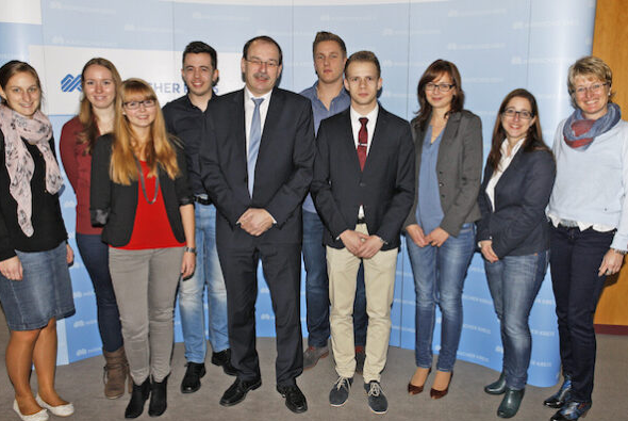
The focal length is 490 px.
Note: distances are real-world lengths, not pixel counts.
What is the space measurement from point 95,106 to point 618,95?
412cm

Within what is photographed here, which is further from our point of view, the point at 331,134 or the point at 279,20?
the point at 279,20

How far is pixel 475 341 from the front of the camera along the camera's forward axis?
12.4 feet

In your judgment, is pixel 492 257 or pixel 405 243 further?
pixel 405 243

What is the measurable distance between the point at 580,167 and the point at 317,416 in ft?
6.89

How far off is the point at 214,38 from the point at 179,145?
1440 mm

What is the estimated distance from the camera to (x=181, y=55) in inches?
154

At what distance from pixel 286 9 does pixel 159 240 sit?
7.34 feet

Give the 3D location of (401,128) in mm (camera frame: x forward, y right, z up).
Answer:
(2984, 529, 493)

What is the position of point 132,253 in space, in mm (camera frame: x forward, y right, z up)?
(2717, -1002, -235)

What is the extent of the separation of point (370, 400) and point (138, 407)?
1.40 metres

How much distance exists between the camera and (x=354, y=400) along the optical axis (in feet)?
10.3

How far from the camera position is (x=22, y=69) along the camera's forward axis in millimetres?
2665

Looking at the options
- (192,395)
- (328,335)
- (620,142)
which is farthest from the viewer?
(328,335)

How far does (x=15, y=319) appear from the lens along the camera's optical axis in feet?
8.95

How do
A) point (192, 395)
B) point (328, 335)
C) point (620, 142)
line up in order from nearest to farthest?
1. point (620, 142)
2. point (192, 395)
3. point (328, 335)

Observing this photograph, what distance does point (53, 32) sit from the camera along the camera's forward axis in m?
3.43

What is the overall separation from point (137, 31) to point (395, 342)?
320cm

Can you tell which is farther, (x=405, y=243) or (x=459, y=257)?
(x=405, y=243)

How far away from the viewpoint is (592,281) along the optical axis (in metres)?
2.83

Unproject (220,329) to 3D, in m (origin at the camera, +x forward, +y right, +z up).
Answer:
(3.60, -0.68, -0.87)

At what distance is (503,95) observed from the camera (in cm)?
350

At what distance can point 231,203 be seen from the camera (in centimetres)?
287
